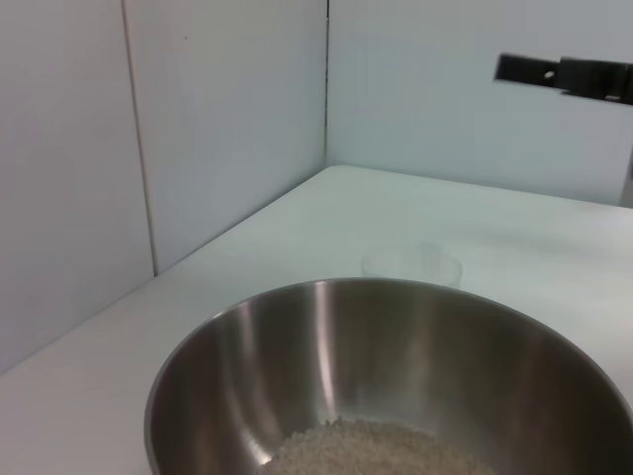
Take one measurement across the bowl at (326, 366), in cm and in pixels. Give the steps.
Actual size ~ 21.9 cm
Edge pixels: (156, 376), (607, 376)
Size in pixels = 607 - 156 = 451 px
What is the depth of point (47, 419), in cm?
39.9
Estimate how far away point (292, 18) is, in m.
0.717
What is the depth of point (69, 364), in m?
0.451
